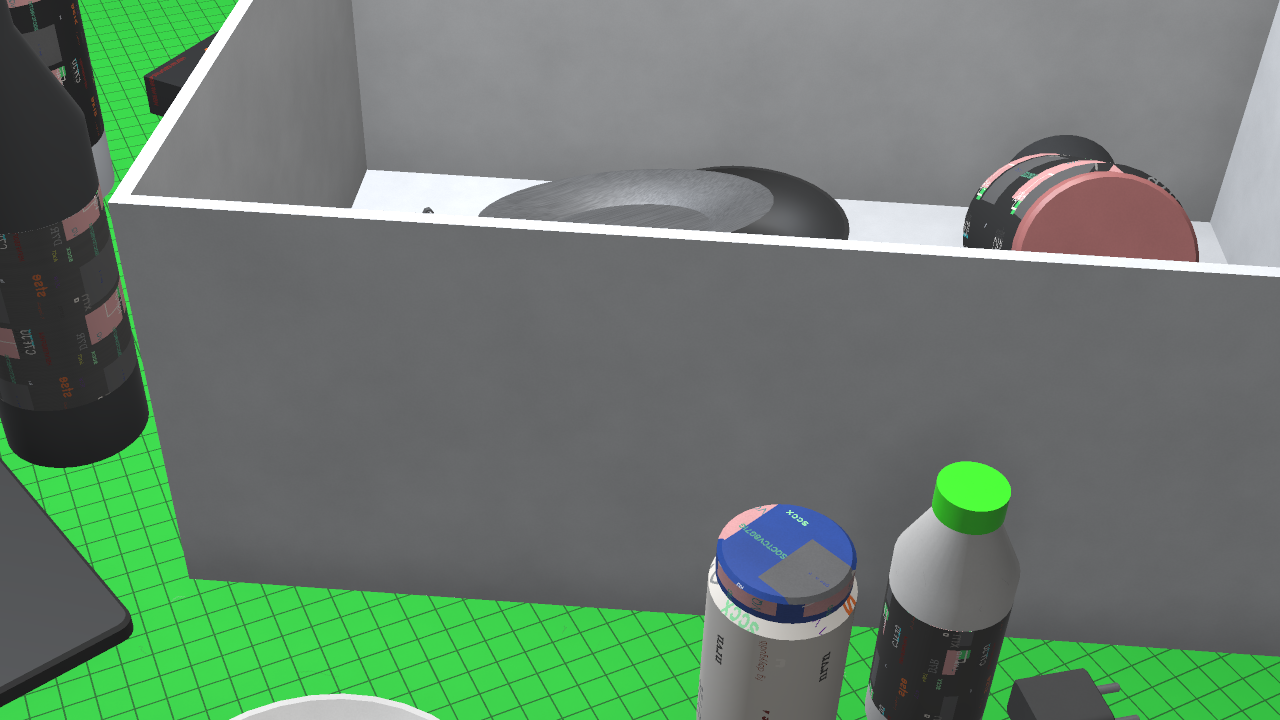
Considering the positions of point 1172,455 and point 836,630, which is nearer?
point 836,630

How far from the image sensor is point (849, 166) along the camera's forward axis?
1033mm

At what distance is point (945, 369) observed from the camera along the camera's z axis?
2.103ft

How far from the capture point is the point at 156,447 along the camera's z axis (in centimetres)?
82.8

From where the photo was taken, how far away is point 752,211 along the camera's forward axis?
0.852 meters

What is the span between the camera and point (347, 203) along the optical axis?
1.008 m

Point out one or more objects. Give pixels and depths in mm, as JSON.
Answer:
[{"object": "jar", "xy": [777, 617], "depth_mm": 601}]

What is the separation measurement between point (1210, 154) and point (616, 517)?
1.765 ft

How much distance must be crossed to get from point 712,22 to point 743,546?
0.462m

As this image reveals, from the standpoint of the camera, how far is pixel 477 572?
736 mm

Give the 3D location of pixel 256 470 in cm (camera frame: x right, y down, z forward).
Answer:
(-17.9, 5.2, 70.4)

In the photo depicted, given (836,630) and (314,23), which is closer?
(836,630)

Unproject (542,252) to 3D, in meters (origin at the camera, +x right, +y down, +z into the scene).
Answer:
(-0.040, -0.044, 0.618)

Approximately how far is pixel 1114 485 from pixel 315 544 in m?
0.375

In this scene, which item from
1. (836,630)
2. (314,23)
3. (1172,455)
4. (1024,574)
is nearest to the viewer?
(836,630)

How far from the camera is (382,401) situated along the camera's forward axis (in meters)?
0.673

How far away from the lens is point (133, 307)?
650mm

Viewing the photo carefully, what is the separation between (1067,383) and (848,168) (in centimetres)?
41.9
